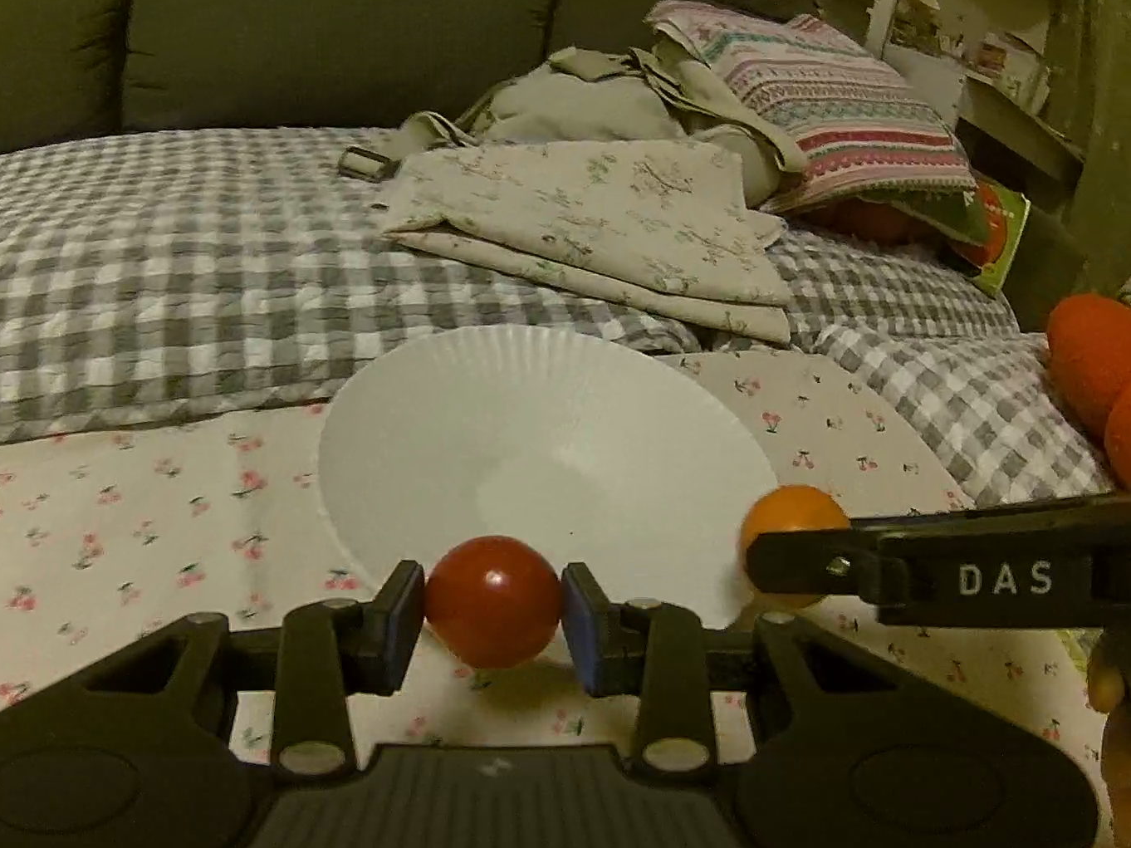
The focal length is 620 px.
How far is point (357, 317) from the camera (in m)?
0.345
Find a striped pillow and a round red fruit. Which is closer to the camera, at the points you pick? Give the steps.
Striped pillow: pixel (834, 95), depth ≈ 51.5 cm
Round red fruit: pixel (492, 600), depth ≈ 14.4 cm
Compare the depths: 14.4 < 51.5
Closer to the camera: round red fruit
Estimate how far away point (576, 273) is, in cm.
39.6
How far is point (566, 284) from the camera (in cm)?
39.5
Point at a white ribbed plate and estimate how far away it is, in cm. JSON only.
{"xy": [501, 404], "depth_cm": 33.2}
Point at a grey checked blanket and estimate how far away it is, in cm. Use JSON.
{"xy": [85, 286], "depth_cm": 30.1}
